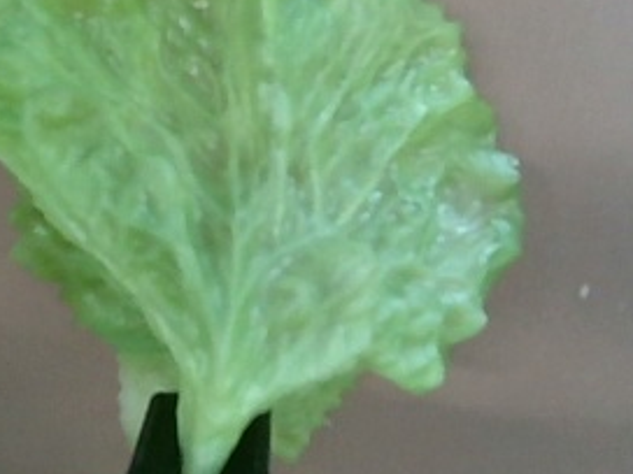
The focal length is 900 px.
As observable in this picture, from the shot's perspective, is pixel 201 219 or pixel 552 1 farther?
pixel 552 1

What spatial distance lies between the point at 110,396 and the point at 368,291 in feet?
0.242

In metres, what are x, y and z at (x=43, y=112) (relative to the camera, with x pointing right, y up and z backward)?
(-0.046, 0.021, -0.147)

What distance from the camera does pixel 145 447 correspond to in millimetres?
143

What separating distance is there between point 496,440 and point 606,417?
24 mm

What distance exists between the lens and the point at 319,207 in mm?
151

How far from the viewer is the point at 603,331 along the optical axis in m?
0.197

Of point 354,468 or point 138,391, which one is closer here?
point 138,391

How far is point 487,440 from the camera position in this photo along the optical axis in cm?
20.3

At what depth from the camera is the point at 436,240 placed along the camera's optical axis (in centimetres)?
16.2

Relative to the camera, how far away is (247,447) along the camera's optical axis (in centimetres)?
14.4

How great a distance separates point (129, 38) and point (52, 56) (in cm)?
1.3

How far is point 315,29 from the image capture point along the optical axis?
156 mm

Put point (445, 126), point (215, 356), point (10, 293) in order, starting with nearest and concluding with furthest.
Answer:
point (215, 356), point (445, 126), point (10, 293)

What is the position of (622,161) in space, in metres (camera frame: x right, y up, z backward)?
(0.063, 0.016, -0.187)

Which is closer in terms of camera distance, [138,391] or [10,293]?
[138,391]

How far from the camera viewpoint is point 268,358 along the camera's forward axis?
144mm

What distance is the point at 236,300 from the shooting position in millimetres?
143

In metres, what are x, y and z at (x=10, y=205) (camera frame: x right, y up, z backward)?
(-0.063, 0.007, -0.184)

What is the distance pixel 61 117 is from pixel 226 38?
3.1 centimetres

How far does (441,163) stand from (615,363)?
67mm

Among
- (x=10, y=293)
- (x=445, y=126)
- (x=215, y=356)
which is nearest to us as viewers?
(x=215, y=356)

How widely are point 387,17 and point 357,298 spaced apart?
5.2 centimetres
